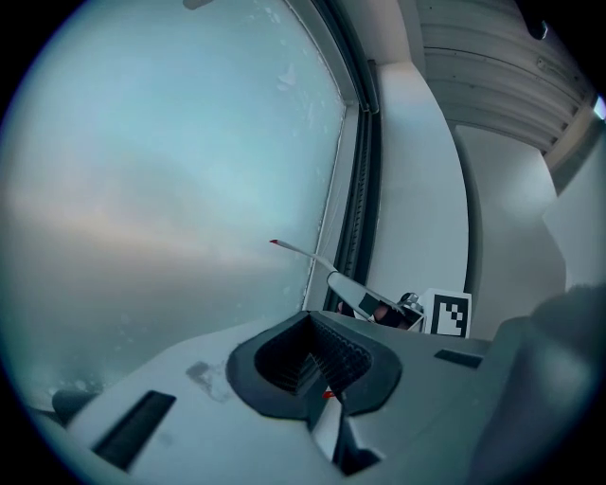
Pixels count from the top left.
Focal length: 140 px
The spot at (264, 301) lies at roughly 8 inches from the camera.
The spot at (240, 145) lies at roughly 5 inches from the camera.
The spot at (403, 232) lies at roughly 13 inches from the camera.
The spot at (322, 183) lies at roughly 12 inches from the camera.
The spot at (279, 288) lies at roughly 9 inches from the camera.
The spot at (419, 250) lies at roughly 12 inches from the camera.
